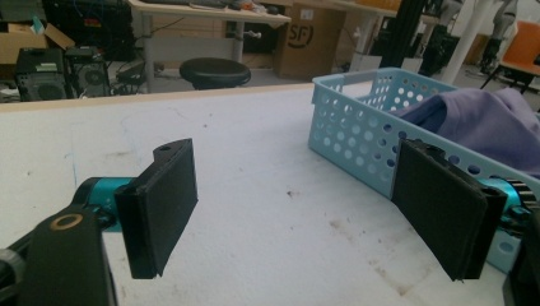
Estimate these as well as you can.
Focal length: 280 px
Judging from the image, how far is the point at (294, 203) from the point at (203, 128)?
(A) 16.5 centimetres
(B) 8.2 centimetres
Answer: A
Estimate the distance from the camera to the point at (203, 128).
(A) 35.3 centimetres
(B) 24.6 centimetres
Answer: A
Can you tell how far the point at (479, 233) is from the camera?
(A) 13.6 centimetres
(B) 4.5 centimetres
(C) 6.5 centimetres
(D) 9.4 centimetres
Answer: C
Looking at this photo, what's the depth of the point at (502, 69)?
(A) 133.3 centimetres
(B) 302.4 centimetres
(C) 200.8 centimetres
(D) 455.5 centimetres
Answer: B
